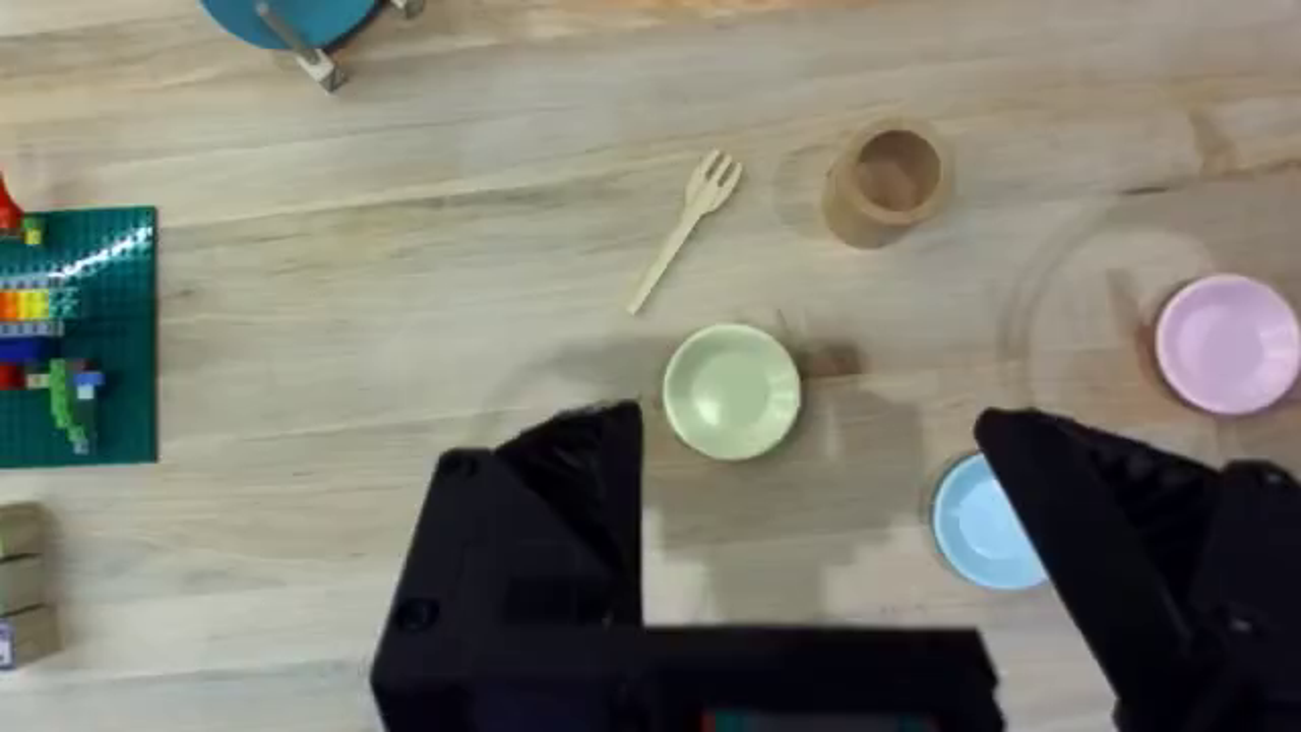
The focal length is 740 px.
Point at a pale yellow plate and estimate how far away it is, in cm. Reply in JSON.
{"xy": [728, 375], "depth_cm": 43.9}
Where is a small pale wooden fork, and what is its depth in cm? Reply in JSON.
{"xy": [716, 179], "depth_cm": 44.7}
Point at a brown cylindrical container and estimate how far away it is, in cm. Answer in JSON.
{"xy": [891, 173], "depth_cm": 42.9}
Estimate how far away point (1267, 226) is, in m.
0.432
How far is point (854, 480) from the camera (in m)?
0.436
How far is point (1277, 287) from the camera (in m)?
0.430
